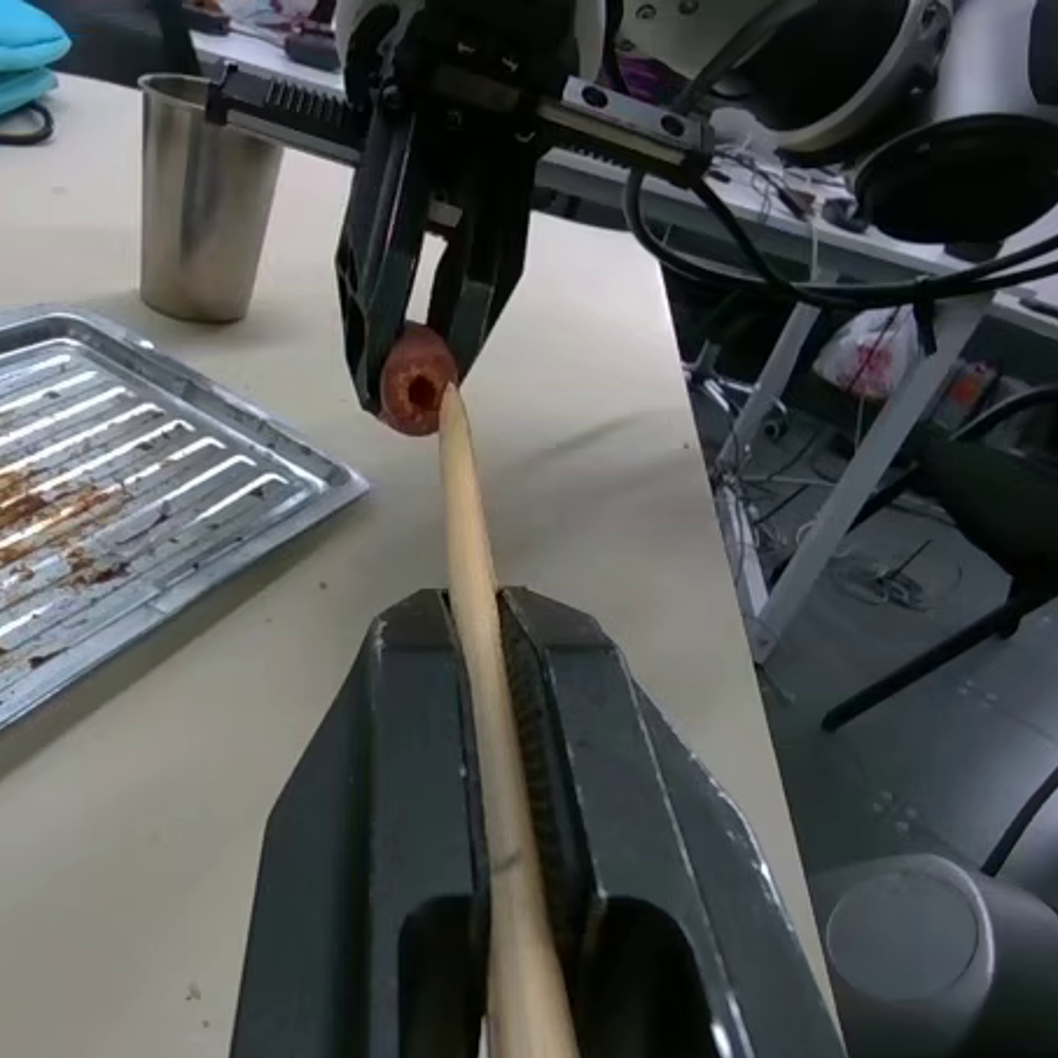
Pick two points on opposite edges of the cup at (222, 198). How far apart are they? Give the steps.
Real span ~ 5.4 cm
Edge pixels: (140, 200), (270, 198)
Span in the image = sqrt((270 - 140)**2 + (200 - 198)**2) = 130 px
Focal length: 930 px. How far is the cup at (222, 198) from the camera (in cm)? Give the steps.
Depth = focal length * real span / span in the image = 930 * 5.4 / 130 = 38.6 cm
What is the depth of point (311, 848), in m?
0.064
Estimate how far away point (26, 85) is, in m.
0.604
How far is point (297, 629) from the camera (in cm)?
23.1
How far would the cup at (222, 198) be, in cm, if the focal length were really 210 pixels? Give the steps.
Depth = focal length * real span / span in the image = 210 * 5.4 / 130 = 8.7 cm
